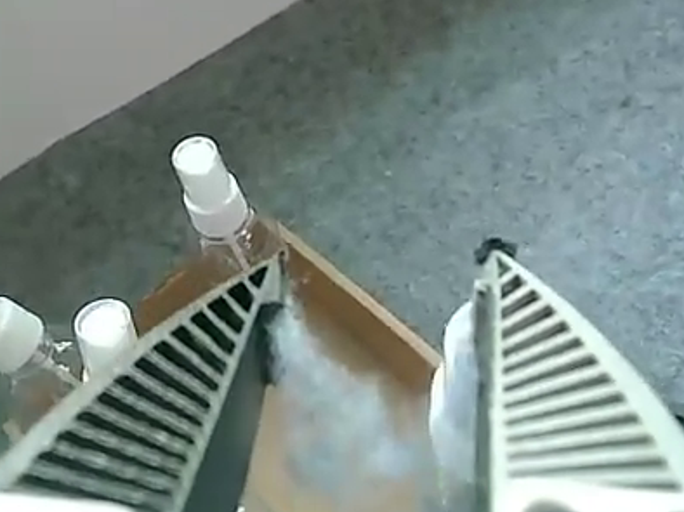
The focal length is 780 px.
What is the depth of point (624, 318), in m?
0.368
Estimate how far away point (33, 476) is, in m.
0.084
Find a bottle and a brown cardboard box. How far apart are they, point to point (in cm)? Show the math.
Bottle: at (105, 328), depth ~ 24.1 cm
Brown cardboard box: at (355, 328), depth ~ 37.5 cm
Difference in the image plane ~ 9.0 cm
Depth difference = 37.5 - 24.1 = 13.4 cm
Total distance = sqrt(difference in the image plane**2 + depth difference**2) = sqrt(9.0**2 + 13.4**2) = 16.1 cm
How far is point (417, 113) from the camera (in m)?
0.471
